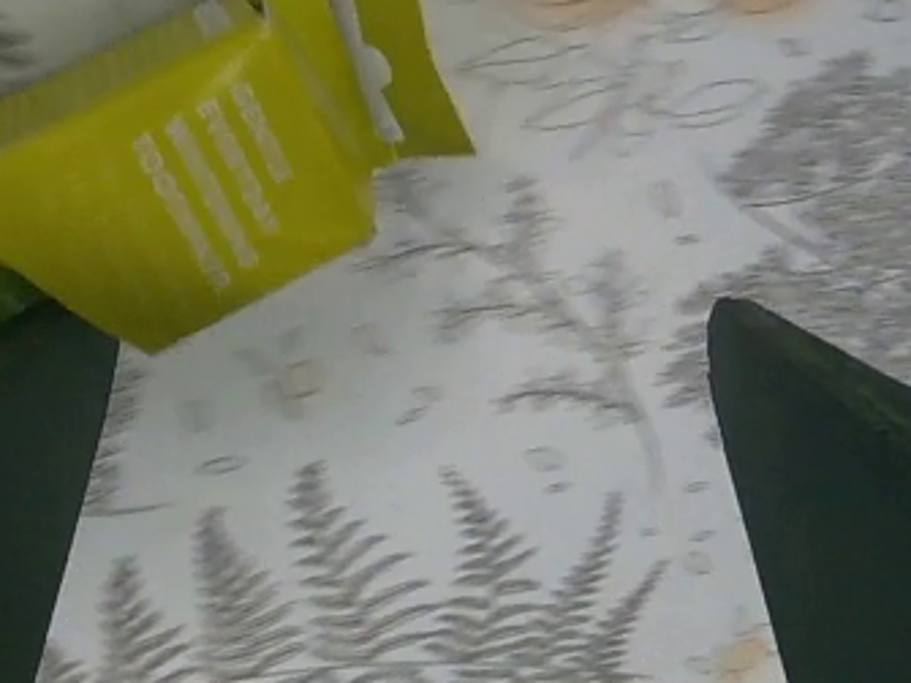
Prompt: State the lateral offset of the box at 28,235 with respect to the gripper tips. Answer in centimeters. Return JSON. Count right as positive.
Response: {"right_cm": -4.5}

